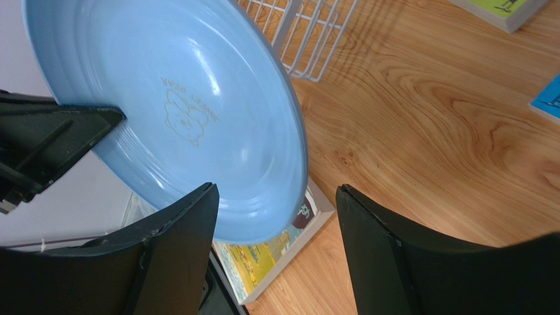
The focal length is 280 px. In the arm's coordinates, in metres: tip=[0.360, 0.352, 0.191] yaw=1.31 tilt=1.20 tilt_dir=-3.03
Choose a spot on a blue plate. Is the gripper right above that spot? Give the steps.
Blue plate: pixel (172, 59)
Spot straight below the gripper: (398, 195)
Error right in the image ~ -0.040 m
Error up in the image ~ 0.073 m
Image right, in the arm's axes = (cos(yaw), sin(yaw)) = (cos(1.31), sin(1.31)) = (0.258, 0.966)
Image up, in the arm's axes = (-sin(yaw), cos(yaw)) = (-0.966, 0.258)
Move = error right * image right + error up * image up = -0.040 * (0.258, 0.966) + 0.073 * (-0.966, 0.258) = (-0.081, -0.020) m
Target = tip + move = (0.360, 0.352) + (-0.081, -0.020) = (0.279, 0.332) m
Length of the move = sqrt((-0.081)**2 + (-0.020)**2) = 0.083 m
Lined up (within 0.02 m)? 0.083 >= 0.02, so no
